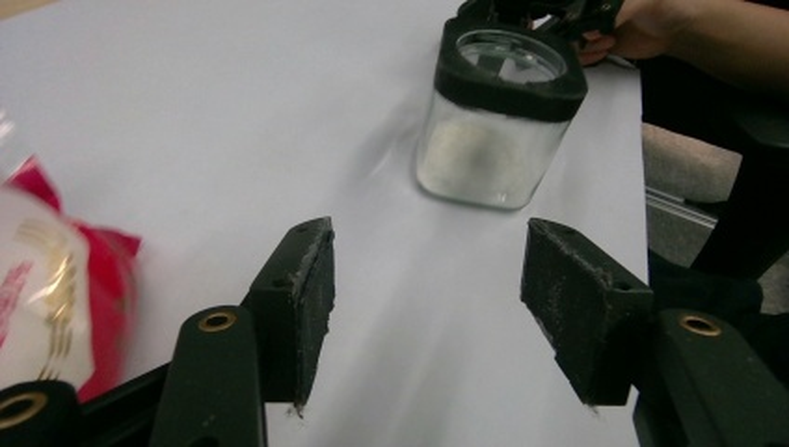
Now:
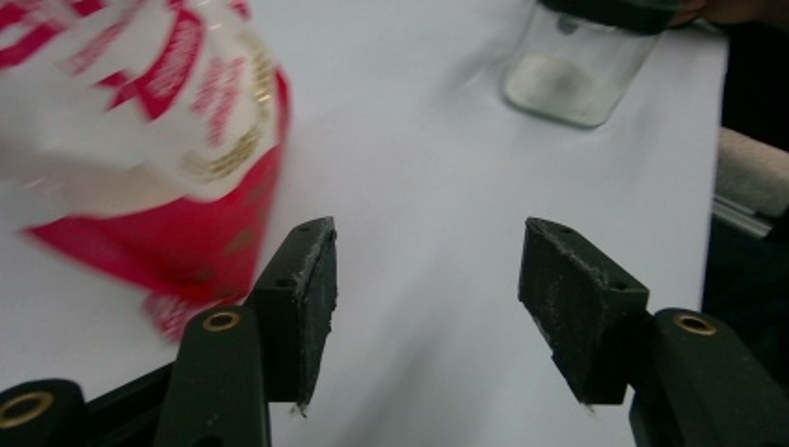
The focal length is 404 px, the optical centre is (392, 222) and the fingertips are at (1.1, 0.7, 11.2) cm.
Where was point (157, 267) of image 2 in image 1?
out of view
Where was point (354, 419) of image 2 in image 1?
out of view
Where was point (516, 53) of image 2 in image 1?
[424, 134]
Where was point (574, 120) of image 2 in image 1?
[496, 204]
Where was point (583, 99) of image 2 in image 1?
[502, 180]
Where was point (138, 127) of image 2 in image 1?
out of view
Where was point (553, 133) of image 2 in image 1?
[476, 220]
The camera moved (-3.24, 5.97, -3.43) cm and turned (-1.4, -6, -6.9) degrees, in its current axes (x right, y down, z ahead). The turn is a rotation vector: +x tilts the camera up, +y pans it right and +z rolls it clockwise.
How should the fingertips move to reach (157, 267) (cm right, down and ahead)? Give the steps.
Same point in image 1: out of view, so can't triangulate
Estimated depth ≈ 12.5 cm
Right of the camera = (x − centre x) × depth / focal length = (157 − 392) × 12.5 / 404 = -7.3 cm
Down from the camera = (y − centre y) × depth / focal length = (267 − 222) × 12.5 / 404 = 1.4 cm
From the fingertips = (right, down, depth) − fingertips = (-7.3, 1.4, 12.5) − (1.1, 0.7, 11.2) = (-8.4, 0.7, 1.3) cm
Between the fingers? no
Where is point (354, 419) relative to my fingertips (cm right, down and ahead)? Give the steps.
Same point in image 1: out of view, so can't triangulate
Estimated depth ≈ 14.1 cm
Right of the camera = (x − centre x) × depth / focal length = (354 − 392) × 14.1 / 404 = -1.3 cm
Down from the camera = (y − centre y) × depth / focal length = (419 − 222) × 14.1 / 404 = 6.9 cm
From the fingertips = (right, down, depth) − fingertips = (-1.3, 6.9, 14.1) − (1.1, 0.7, 11.2) = (-2.4, 6.2, 2.9) cm
Between the fingers? no
